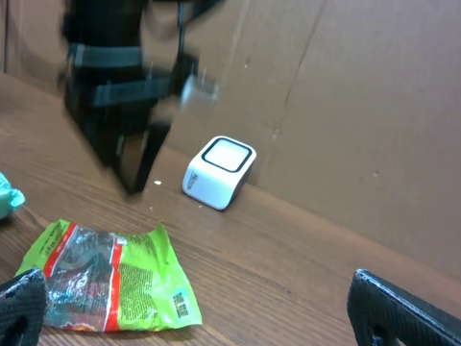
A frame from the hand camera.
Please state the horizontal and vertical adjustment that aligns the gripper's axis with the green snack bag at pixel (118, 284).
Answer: left: 7.3 centimeters; down: 14.5 centimeters
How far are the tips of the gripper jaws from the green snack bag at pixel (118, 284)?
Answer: 21.9 centimeters
